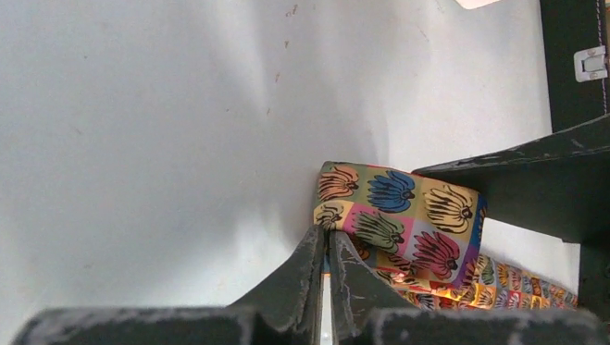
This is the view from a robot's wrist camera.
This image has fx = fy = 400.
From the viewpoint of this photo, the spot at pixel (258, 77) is 15.6 centimetres away.
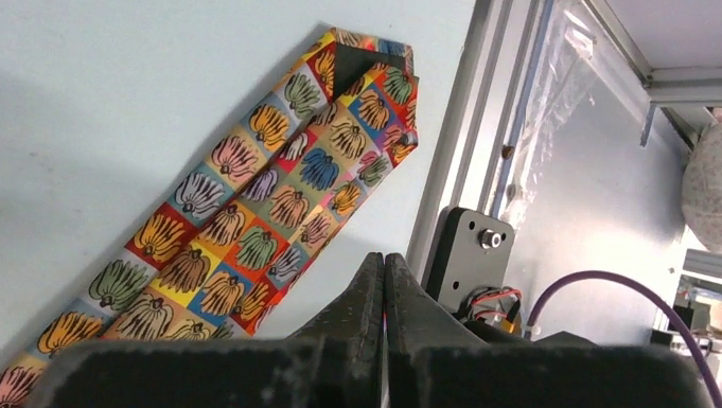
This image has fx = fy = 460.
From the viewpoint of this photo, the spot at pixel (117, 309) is 17.2 centimetres away.
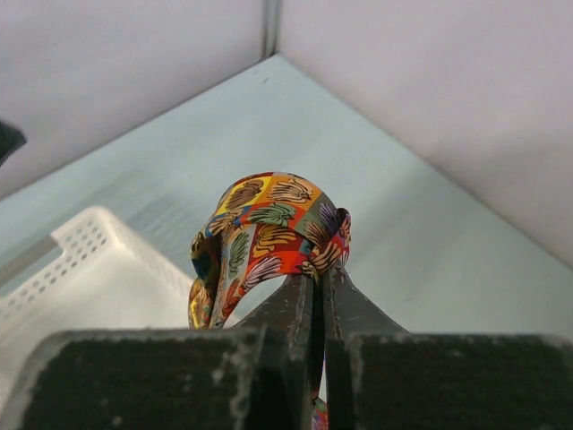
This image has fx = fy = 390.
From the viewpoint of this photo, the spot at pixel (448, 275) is 58.0 centimetres away.
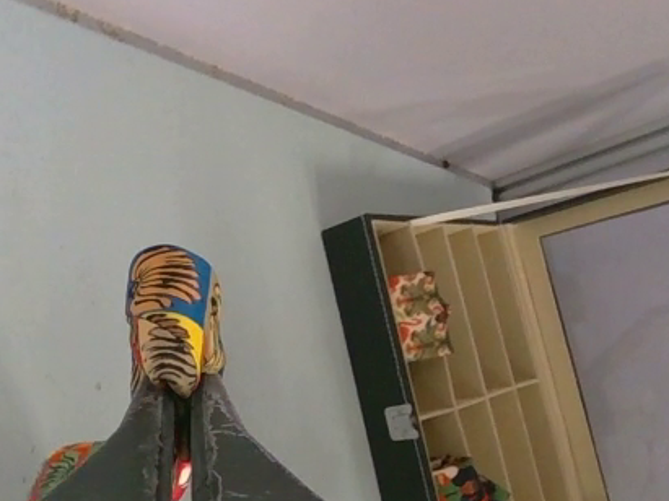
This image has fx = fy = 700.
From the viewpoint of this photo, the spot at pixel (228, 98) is 56.5 centimetres away.
